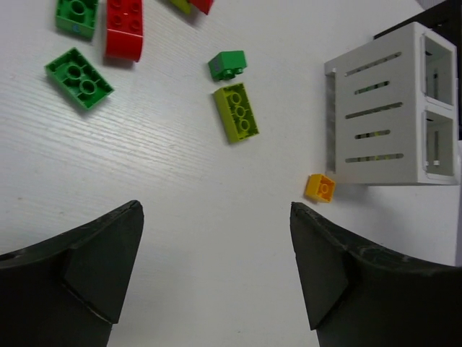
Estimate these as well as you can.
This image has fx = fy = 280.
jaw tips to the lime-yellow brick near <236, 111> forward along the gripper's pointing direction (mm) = 183
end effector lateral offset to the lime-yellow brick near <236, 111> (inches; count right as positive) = +0.6
